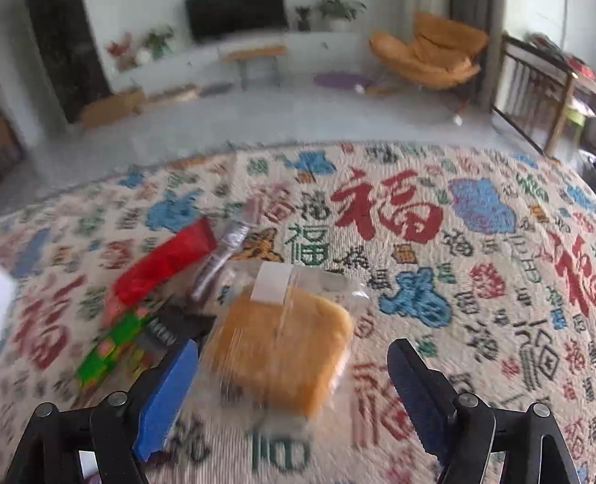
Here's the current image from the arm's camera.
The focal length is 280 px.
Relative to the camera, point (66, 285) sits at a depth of 0.241 m.
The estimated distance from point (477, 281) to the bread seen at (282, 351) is 0.187 m.
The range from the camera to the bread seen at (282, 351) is 0.143 m.
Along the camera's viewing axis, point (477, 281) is 0.217 m out.
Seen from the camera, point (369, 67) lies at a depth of 2.064 m.
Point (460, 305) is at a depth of 0.203 m.
